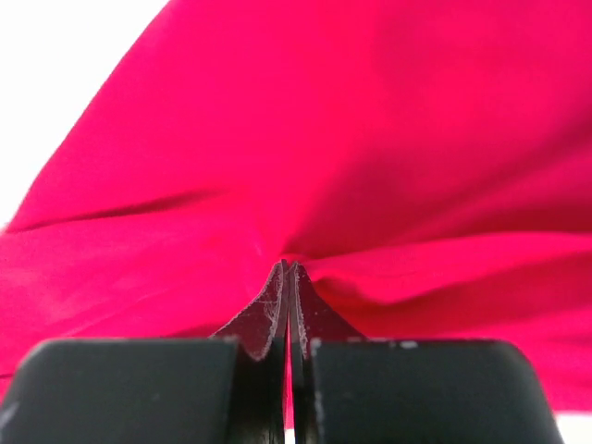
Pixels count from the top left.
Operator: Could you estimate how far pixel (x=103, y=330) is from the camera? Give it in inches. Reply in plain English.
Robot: In camera coordinates, pixel (x=103, y=330) has a depth of 9.4in.
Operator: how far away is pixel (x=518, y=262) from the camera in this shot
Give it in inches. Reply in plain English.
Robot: Relative to the camera, pixel (x=518, y=262) sits at a depth of 5.9in.
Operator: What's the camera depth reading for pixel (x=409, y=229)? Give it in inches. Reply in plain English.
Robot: The camera is separated from pixel (x=409, y=229) by 6.2in.
